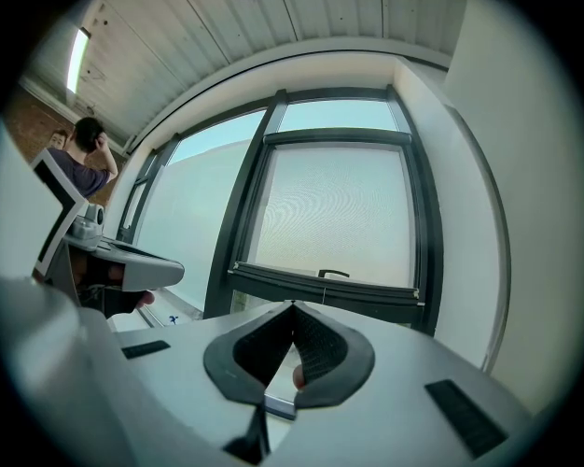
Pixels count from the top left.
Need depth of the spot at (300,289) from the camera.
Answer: 52.5 cm
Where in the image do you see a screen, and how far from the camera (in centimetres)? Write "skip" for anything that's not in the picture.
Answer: (337,213), 64.1 cm
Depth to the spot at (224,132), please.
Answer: 113.5 cm
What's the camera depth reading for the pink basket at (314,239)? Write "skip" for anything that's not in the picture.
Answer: skip
